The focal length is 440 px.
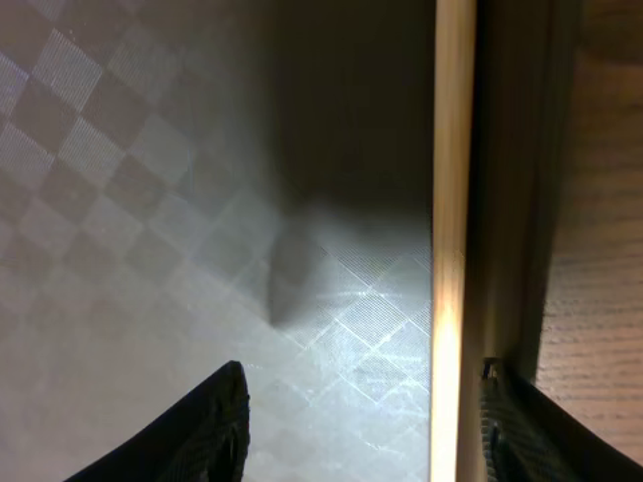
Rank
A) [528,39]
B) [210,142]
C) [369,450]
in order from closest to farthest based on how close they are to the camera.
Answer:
[528,39], [210,142], [369,450]

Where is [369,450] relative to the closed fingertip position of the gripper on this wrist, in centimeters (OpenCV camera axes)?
(0.7, 2.7, 3.1)

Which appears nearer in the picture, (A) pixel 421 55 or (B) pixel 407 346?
(A) pixel 421 55

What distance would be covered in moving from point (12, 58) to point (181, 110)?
1.55 inches

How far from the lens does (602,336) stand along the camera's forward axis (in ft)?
0.333

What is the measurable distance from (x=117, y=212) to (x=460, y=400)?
9.9 centimetres

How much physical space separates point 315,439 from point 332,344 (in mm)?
35

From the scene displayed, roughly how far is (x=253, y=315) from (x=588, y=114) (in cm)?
9.0

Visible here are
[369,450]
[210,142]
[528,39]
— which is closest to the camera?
[528,39]

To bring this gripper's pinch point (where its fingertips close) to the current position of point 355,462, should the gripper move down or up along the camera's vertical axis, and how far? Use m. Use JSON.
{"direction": "down", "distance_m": 0.032}

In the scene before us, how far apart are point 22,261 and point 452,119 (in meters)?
0.116

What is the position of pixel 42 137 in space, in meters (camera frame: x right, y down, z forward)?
(-0.065, -0.024, 0.107)

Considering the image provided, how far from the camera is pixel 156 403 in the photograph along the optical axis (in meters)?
0.133

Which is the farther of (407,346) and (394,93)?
(407,346)

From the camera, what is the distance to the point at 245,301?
4.49 inches

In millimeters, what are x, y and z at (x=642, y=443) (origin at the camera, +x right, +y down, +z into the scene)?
(87, 55, 111)

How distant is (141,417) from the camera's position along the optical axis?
13.7 centimetres

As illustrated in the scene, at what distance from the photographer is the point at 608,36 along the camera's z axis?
0.255 feet

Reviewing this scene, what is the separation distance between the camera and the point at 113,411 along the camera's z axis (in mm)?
138

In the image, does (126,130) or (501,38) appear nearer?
(501,38)

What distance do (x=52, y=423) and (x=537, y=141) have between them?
16.3 cm

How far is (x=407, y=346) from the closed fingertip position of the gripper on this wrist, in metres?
0.023

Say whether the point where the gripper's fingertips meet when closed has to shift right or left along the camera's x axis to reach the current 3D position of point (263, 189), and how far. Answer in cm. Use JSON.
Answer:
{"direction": "left", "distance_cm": 2.0}

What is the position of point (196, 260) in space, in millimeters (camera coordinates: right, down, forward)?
(-31, 5, 112)

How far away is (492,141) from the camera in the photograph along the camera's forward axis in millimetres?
88

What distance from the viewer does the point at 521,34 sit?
79 millimetres

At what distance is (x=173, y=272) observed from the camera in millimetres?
115
